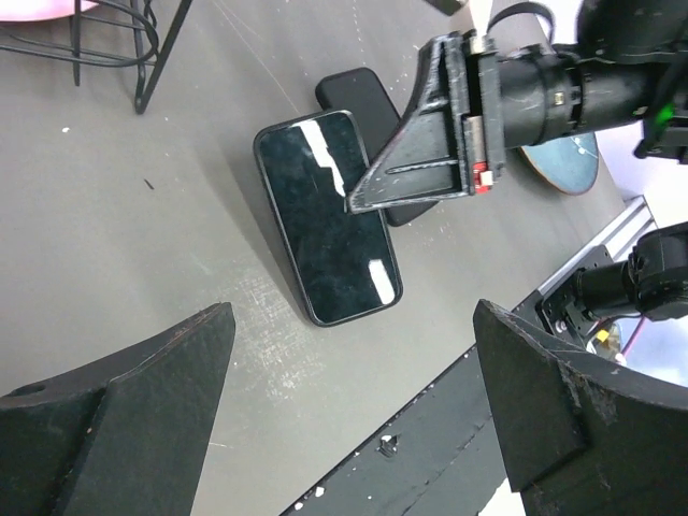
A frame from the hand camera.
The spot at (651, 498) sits 6.3 centimetres from the camera.
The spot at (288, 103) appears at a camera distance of 35.9 centimetres.
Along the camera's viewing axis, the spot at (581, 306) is 50.4 centimetres out.
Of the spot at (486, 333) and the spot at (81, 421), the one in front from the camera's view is the spot at (81, 421).
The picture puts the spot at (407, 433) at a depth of 34.3 centimetres.
